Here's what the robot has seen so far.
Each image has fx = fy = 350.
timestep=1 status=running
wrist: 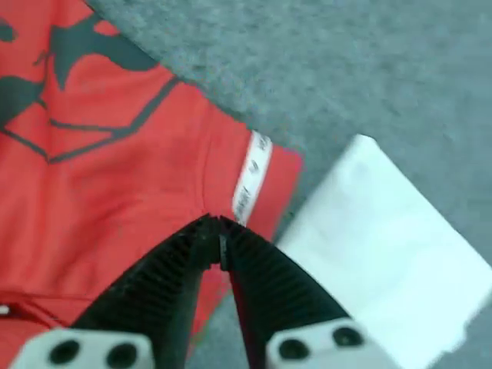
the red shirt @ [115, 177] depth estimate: 18 centimeters
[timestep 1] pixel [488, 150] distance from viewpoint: 30 centimeters
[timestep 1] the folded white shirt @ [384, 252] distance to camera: 25 centimeters
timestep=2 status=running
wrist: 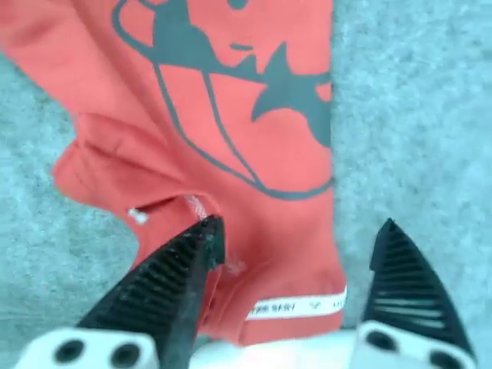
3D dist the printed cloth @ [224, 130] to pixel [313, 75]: 5 centimeters
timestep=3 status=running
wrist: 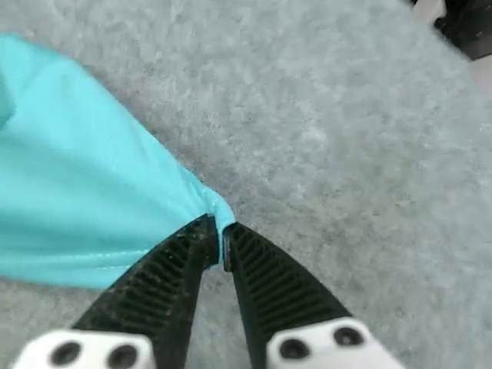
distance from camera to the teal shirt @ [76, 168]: 14 centimeters
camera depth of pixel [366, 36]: 20 centimeters
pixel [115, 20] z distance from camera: 16 centimeters
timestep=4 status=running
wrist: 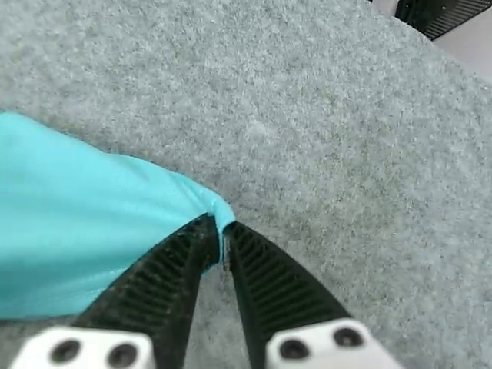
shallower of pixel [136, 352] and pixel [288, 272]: Pixel [136, 352]
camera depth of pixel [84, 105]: 16 centimeters
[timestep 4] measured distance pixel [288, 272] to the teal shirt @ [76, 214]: 9 centimeters
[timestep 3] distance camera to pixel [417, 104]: 22 centimeters
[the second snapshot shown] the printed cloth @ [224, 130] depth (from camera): 15 centimeters
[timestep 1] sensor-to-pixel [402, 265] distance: 25 centimeters
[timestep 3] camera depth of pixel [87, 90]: 14 centimeters
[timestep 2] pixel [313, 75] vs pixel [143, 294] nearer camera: Pixel [143, 294]
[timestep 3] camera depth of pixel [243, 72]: 18 centimeters
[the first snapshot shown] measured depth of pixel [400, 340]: 25 centimeters
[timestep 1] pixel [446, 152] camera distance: 28 centimeters
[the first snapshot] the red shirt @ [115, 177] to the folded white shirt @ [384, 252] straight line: 19 centimeters
